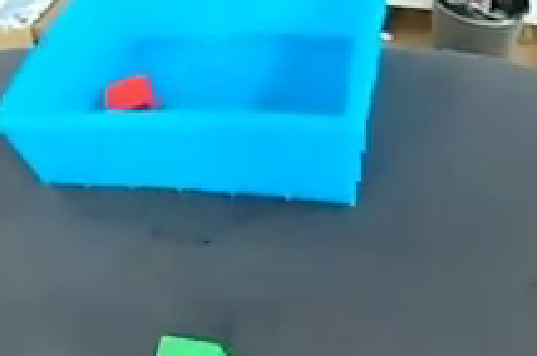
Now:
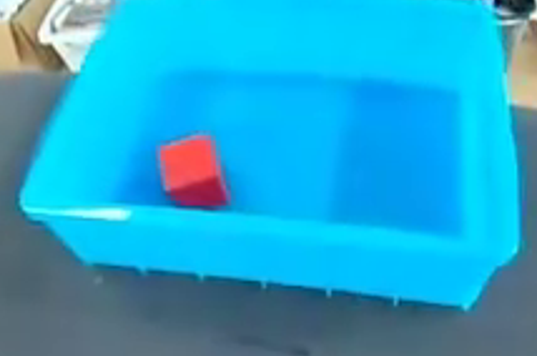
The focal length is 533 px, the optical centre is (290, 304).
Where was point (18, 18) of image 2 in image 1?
[40, 24]
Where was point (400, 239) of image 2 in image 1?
[267, 121]
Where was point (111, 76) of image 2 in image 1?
[77, 31]
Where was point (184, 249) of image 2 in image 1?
[113, 155]
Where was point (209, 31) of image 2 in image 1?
out of view
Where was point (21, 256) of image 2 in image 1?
out of view
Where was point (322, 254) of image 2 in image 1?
[216, 148]
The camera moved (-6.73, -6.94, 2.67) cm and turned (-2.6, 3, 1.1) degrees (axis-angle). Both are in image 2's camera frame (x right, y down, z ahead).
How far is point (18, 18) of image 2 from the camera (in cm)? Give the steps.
Same point in image 1: (40, 24)
Lens distortion: too large to triangulate
Depth by eye ≈ 117.5 cm
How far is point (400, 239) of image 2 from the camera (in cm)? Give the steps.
Same point in image 1: (267, 121)
Lens distortion: too large to triangulate
Depth by eye ≈ 20.4 cm
